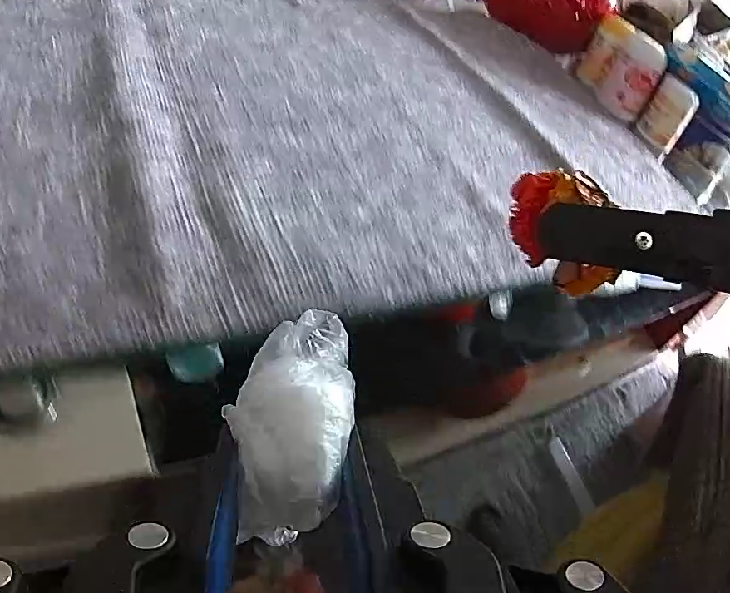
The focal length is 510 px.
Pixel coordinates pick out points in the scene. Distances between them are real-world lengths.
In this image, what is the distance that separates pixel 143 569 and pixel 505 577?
5.7 centimetres

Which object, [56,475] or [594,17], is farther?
[594,17]

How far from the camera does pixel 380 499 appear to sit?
0.291 ft

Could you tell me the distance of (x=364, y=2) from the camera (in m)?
0.49

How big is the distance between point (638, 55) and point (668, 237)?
497 mm

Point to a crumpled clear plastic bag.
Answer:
(293, 432)

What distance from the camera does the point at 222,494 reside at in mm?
87

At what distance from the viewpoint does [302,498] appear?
3.97 inches

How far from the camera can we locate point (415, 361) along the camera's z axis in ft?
1.40

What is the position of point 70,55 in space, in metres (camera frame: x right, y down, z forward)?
(-0.189, -0.164, 0.272)

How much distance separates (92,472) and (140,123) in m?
0.21

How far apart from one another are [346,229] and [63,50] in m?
0.24

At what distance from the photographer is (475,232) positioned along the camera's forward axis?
266 mm

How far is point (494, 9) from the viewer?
586mm

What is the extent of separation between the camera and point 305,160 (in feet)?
0.86

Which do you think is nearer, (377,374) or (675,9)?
(377,374)

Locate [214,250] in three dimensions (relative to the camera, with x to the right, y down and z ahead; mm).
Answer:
(-60, -19, 200)

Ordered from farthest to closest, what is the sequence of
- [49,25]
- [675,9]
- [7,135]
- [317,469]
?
[675,9] → [49,25] → [7,135] → [317,469]
